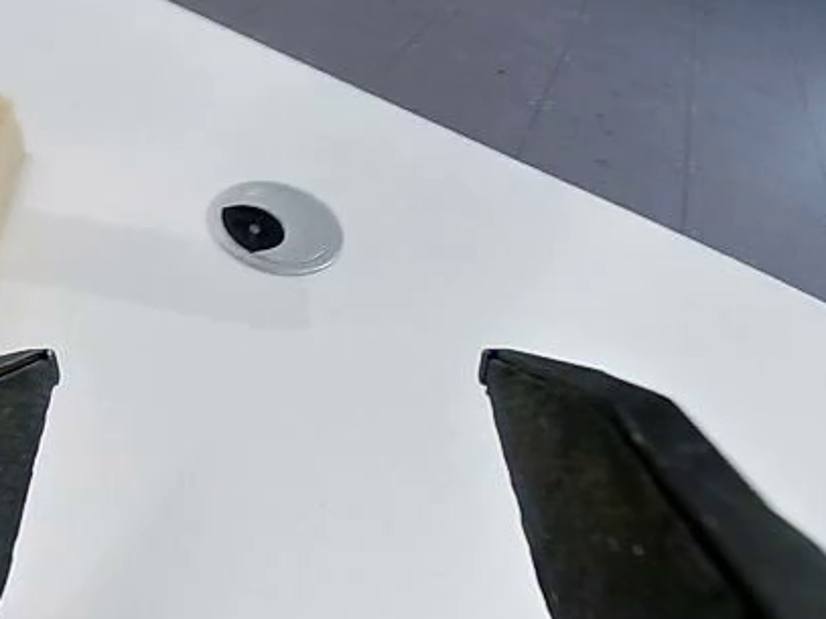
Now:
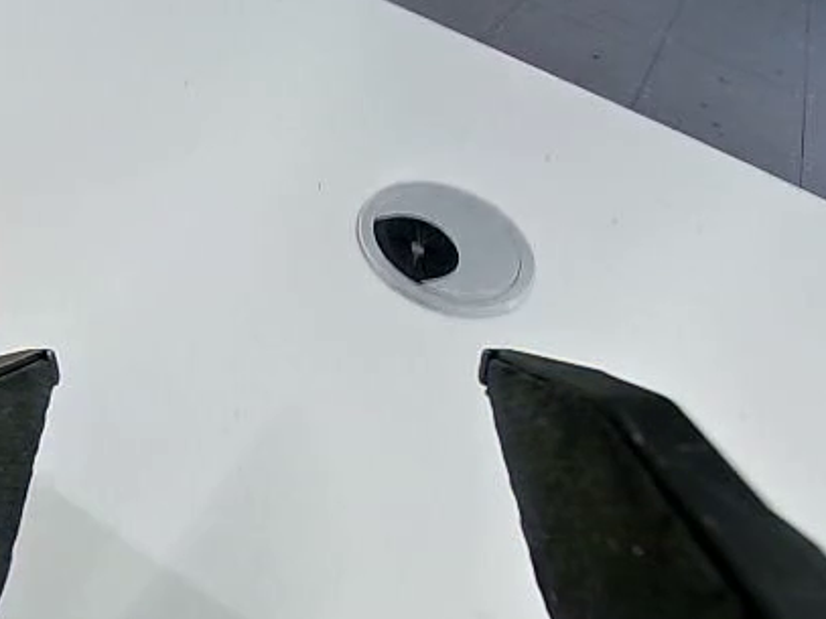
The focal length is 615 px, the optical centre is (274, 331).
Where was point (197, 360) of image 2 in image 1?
[70, 313]
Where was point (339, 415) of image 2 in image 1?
[180, 349]
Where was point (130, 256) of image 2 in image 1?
[18, 238]
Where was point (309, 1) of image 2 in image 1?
[182, 32]
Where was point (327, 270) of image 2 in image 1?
[180, 246]
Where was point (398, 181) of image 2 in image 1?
[247, 181]
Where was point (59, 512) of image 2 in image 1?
out of view
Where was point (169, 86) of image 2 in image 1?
[56, 103]
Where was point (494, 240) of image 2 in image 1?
[317, 222]
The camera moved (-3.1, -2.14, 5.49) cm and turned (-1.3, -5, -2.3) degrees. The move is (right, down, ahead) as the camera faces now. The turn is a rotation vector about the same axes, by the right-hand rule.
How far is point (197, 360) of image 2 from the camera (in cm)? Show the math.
Same point in image 1: (70, 313)
Lens distortion: small
Corrected for the turn = (70, 313) rotated by (1.3, 5, 2.3) degrees = (129, 293)
Shift in x = 129 − 197 = -68 px
Pixels from centre = 129 − 274 = -145 px
Depth = (focal length × move right − pixels from centre × move ahead) ÷ shift = (615 × (-3.1) − (-145) × 5.49) ÷ (-68) = (-1906.5 − (-796.05)) ÷ (-68) = -1110.45 ÷ (-68) = 16.3 cm
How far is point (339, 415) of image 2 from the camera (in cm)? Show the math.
Same point in image 1: (180, 349)
Lens distortion: small
Corrected for the turn = (180, 349) rotated by (1.3, 5, 2.3) degrees = (234, 332)
Shift in x = 234 − 339 = -105 px
Pixels from centre = 234 − 274 = -40 px
Depth = (focal length × move right − pixels from centre × move ahead) ÷ shift = (615 × (-3.1) − (-40) × 5.49) ÷ (-105) = (-1906.5 − (-219.6)) ÷ (-105) = -1686.9 ÷ (-105) = 16.1 cm
